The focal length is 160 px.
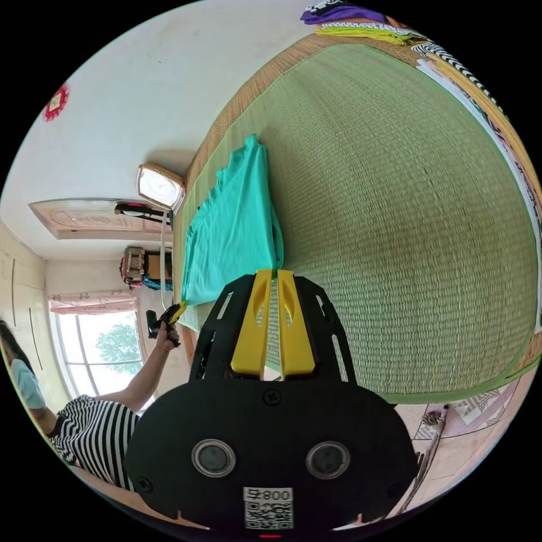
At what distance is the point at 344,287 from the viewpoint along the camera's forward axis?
6.51 inches

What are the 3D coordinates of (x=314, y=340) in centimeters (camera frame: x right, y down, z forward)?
(2.0, 3.0, 6.9)

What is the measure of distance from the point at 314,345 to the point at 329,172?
204 mm

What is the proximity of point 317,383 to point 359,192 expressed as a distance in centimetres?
18.4

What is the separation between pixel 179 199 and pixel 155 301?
2428mm

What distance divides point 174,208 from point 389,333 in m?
1.329

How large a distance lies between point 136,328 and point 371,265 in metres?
3.438

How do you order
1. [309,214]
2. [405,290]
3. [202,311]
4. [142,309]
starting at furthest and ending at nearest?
1. [142,309]
2. [202,311]
3. [309,214]
4. [405,290]

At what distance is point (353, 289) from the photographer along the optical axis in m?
0.158

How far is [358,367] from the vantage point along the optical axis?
14.4cm

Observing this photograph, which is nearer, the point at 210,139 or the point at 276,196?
the point at 276,196

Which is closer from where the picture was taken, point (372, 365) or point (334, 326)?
point (334, 326)

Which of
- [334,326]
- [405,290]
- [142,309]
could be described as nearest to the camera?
[334,326]

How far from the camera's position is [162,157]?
645 mm

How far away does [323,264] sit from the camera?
18.7 centimetres

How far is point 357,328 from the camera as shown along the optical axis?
151 millimetres

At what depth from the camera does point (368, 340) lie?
140 millimetres

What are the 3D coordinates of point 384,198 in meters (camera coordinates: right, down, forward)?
(0.116, -0.080, 0.129)

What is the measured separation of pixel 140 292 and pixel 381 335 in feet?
10.819

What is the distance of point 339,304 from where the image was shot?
0.171m

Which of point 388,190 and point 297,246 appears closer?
point 388,190

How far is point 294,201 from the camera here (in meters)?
0.218

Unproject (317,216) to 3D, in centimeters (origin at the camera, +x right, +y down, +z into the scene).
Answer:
(5.7, -7.6, 19.2)
